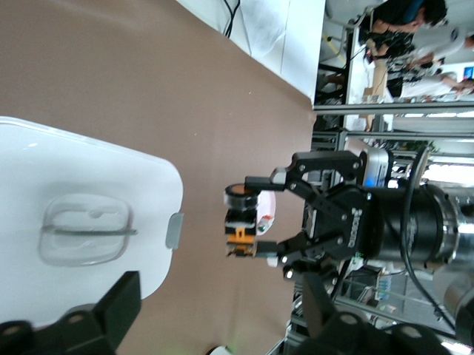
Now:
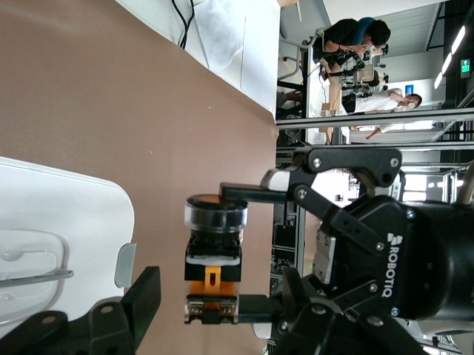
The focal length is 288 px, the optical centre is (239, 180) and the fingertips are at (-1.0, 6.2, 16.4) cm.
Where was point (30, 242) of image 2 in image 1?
[106, 205]
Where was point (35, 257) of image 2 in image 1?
[110, 217]
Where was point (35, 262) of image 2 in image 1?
[110, 220]
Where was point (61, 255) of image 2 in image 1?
[127, 217]
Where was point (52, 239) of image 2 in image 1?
[122, 205]
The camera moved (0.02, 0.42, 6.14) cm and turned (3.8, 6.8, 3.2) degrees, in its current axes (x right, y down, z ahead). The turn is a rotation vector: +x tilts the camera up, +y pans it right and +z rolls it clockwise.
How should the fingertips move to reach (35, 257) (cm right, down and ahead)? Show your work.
Same point in image 1: (110, 217)
Lens distortion: small
Corrected for the turn = (110, 217) rotated by (-3.8, -6.8, -3.2) degrees = (68, 248)
Parallax in x = 68 − 35 = 33 px
Pixels from centre = 68 − 239 = -171 px
Depth = (focal length × move right − pixels from centre × move ahead) / parallax = (288 × 0.02 − (-171) × 6.14) / 33 = (5.76 − (-1049.94)) / 33 = 1055.7 / 33 = 32.0 cm
Right of the camera ≈ -22.9 cm
Down from the camera ≈ 8.7 cm
Offset = (right, down, depth) − fingertips = (-22.9, 8.7, 32.0) − (-1.0, 6.2, 16.4) = (-21.9, 2.5, 15.6) cm
Is that point where the fingertips would close? no
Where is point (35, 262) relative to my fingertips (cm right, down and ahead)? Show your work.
Same point in image 1: (110, 220)
Lens distortion: small
Corrected for the turn = (110, 220) rotated by (-3.8, -6.8, -3.2) degrees = (68, 252)
Parallax in x = 68 − 35 = 33 px
Pixels from centre = 68 − 239 = -171 px
Depth = (focal length × move right − pixels from centre × move ahead) / parallax = (288 × 0.02 − (-171) × 6.14) / 33 = (5.76 − (-1049.94)) / 33 = 1055.7 / 33 = 32.0 cm
Right of the camera ≈ -22.9 cm
Down from the camera ≈ 9.2 cm
Offset = (right, down, depth) − fingertips = (-22.9, 9.2, 32.0) − (-1.0, 6.2, 16.4) = (-21.9, 3.0, 15.6) cm
Is that point where the fingertips would close? no
